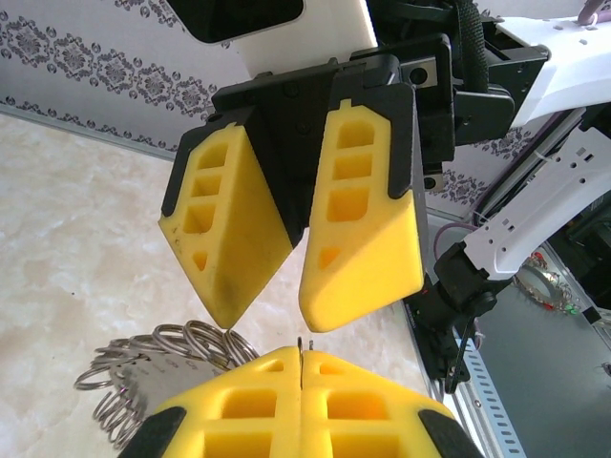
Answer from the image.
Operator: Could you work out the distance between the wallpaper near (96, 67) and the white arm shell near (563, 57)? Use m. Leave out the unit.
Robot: 0.618
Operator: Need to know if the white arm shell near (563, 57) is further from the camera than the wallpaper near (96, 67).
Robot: no
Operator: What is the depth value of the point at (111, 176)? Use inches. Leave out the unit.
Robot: 21.0
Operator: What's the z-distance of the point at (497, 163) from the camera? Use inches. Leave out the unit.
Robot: 31.1
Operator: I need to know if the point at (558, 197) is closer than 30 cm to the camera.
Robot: no
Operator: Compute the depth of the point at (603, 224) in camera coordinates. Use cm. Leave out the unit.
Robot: 319.6
